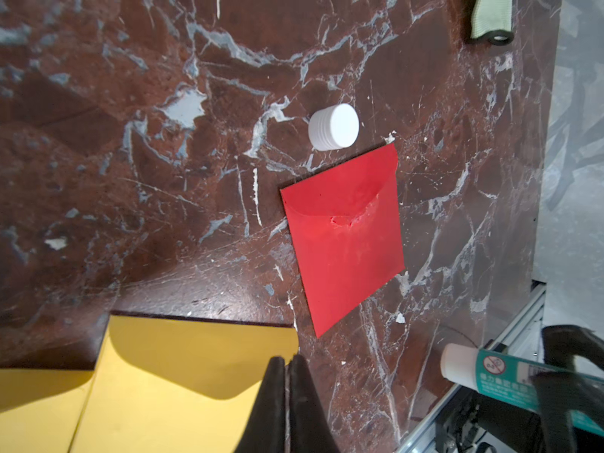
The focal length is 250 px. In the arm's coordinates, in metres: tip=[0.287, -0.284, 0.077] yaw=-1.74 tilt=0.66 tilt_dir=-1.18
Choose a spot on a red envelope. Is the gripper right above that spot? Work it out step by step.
Red envelope: at (341, 206)
Going straight down, the gripper lands at: (226, 304)
Offset right in the image: about 0.081 m
Offset up in the image: about 0.051 m
Image right, in the arm's axes = (cos(yaw), sin(yaw)) = (cos(-1.74), sin(-1.74)) = (-0.168, -0.986)
Image up, in the arm's axes = (-sin(yaw), cos(yaw)) = (0.986, -0.168)
Move = offset right * image right + offset up * image up = 0.081 * (-0.168, -0.986) + 0.051 * (0.986, -0.168) = (0.037, -0.088) m
New position = tip + move = (0.287, -0.284) + (0.037, -0.088) = (0.324, -0.372) m
Length of the move = sqrt(0.037^2 + (-0.088)^2) = 0.095 m
Lined up (within 0.02 m)? 0.095 >= 0.02, so no
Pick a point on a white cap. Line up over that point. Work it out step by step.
White cap: at (459, 356)
Going straight down, the gripper lands at: (226, 304)
Offset right in the image: about 0.116 m
Offset up in the image: about -0.031 m
Image right, in the arm's axes = (cos(yaw), sin(yaw)) = (cos(-1.74), sin(-1.74)) = (-0.168, -0.986)
Image up, in the arm's axes = (-sin(yaw), cos(yaw)) = (0.986, -0.168)
Move = offset right * image right + offset up * image up = 0.116 * (-0.168, -0.986) + (-0.031) * (0.986, -0.168) = (-0.050, -0.109) m
New position = tip + move = (0.287, -0.284) + (-0.050, -0.109) = (0.237, -0.393) m
Length of the move = sqrt((-0.050)^2 + (-0.109)^2) = 0.120 m
Already lined up (within 0.02 m)? 0.120 >= 0.02, so no
